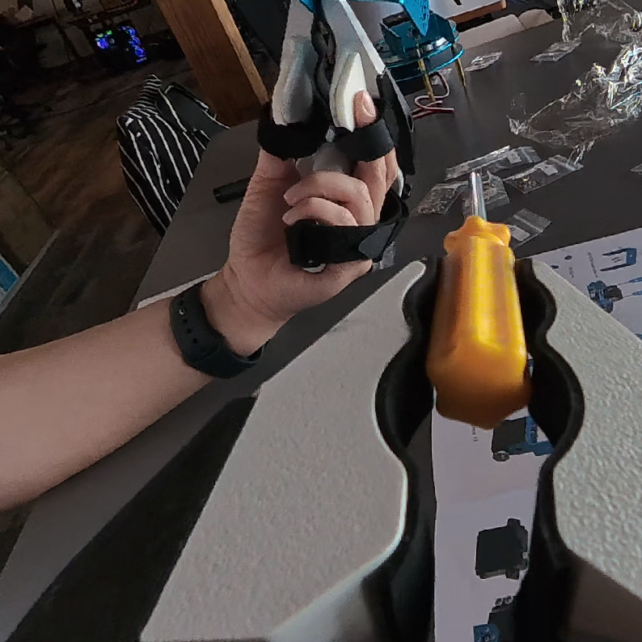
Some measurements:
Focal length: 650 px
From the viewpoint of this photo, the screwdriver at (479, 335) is 0.098 meters away.
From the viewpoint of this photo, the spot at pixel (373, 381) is 0.098 meters away.
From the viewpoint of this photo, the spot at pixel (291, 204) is 0.394 meters away.
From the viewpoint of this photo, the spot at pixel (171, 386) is 0.457 meters away.
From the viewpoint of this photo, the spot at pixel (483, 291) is 0.112 meters away.
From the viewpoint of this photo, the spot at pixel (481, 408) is 0.100 meters away.
